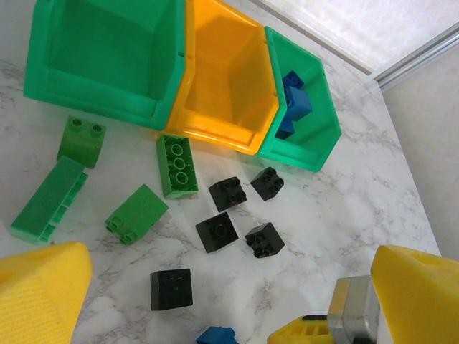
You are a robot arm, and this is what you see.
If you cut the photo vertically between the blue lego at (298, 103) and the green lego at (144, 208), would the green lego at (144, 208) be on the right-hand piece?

no

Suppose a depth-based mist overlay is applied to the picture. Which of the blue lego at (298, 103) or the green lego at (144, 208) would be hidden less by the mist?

the green lego

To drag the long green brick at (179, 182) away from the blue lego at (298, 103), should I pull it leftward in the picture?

yes

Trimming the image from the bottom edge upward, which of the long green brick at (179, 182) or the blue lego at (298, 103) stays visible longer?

the blue lego

